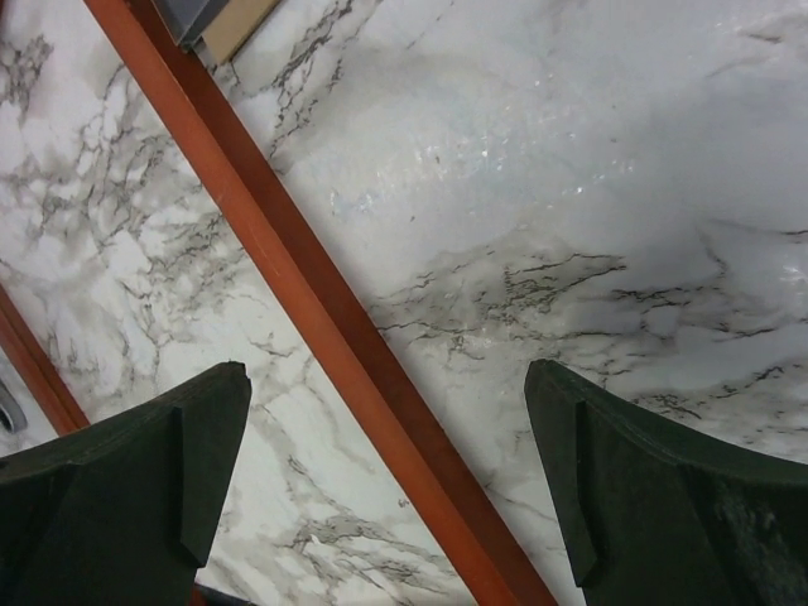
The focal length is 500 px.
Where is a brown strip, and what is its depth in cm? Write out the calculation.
Pixel: (344, 340)
Endpoints: (292, 319), (346, 284)
Apparent size = √((346 − 292)² + (319 − 284)²) = 64 px
Real size ≈ 2.7 cm
Distance from the camera = focal length × real size / apparent size = 500 × 2.7 / 64 = 21.1 cm
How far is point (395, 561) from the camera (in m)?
0.256
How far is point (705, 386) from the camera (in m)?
0.151
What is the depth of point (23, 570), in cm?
6.3
